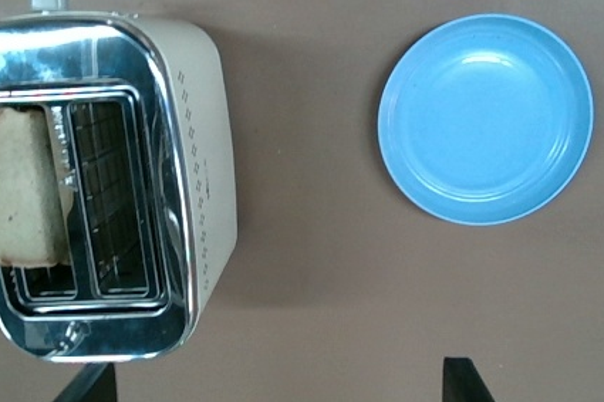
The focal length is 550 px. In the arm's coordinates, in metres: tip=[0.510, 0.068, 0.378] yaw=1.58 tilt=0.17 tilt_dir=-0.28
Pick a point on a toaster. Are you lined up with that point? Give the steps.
Toaster: at (125, 85)
Where the gripper would land: (326, 129)
Error right in the image: about -0.120 m
Error up in the image: about 0.064 m
Image right, in the arm's axes = (cos(yaw), sin(yaw)) = (cos(1.58), sin(1.58)) = (-0.009, 1.000)
Image up, in the arm's axes = (-sin(yaw), cos(yaw)) = (-1.000, -0.009)
Move = error right * image right + error up * image up = -0.120 * (-0.009, 1.000) + 0.064 * (-1.000, -0.009) = (-0.063, -0.121) m
Target = tip + move = (0.510, 0.068) + (-0.063, -0.121) = (0.447, -0.053) m
Length of the move = sqrt((-0.063)^2 + (-0.121)^2) = 0.136 m
Lined up (within 0.02 m)? 0.136 >= 0.02, so no
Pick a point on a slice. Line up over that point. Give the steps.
Slice: at (3, 218)
Where the gripper would land: (326, 129)
Error right in the image: about -0.193 m
Error up in the image: about -0.012 m
Image right, in the arm's axes = (cos(yaw), sin(yaw)) = (cos(1.58), sin(1.58)) = (-0.009, 1.000)
Image up, in the arm's axes = (-sin(yaw), cos(yaw)) = (-1.000, -0.009)
Move = error right * image right + error up * image up = -0.193 * (-0.009, 1.000) + (-0.012) * (-1.000, -0.009) = (0.014, -0.193) m
Target = tip + move = (0.510, 0.068) + (0.014, -0.193) = (0.524, -0.125) m
Length of the move = sqrt(0.014^2 + (-0.193)^2) = 0.194 m
Lined up before the move (within 0.02 m)? 0.194 >= 0.02, so no
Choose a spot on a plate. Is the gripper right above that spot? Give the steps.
Plate: at (486, 104)
Where the gripper would land: (326, 129)
Error right in the image: about 0.152 m
Error up in the image: about 0.024 m
Image right, in the arm's axes = (cos(yaw), sin(yaw)) = (cos(1.58), sin(1.58)) = (-0.009, 1.000)
Image up, in the arm's axes = (-sin(yaw), cos(yaw)) = (-1.000, -0.009)
Move = error right * image right + error up * image up = 0.152 * (-0.009, 1.000) + 0.024 * (-1.000, -0.009) = (-0.025, 0.152) m
Target = tip + move = (0.510, 0.068) + (-0.025, 0.152) = (0.485, 0.220) m
Length of the move = sqrt((-0.025)^2 + 0.152^2) = 0.154 m
Lined up (within 0.02 m)? 0.154 >= 0.02, so no
